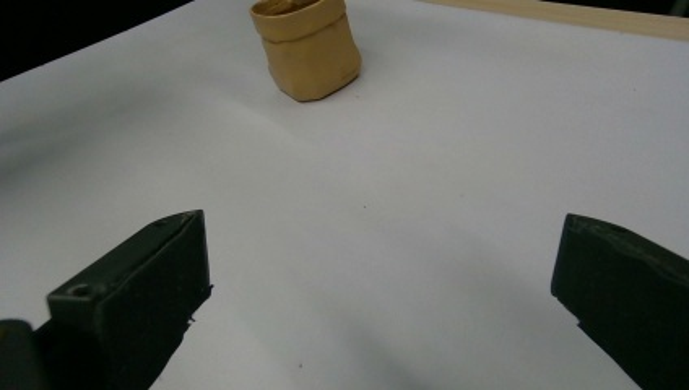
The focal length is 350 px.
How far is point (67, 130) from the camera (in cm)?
37.2
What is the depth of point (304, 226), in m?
0.225
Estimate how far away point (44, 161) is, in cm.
33.6
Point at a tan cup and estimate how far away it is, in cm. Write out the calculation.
Position in the image: (312, 52)
Edges: (267, 57), (349, 32)
Apparent size = sqrt((349 - 267)^2 + (57 - 32)^2) = 86 px
True size: about 7.3 cm
Distance = focal length * true size / apparent size = 350 * 7.3 / 86 = 29.7 cm
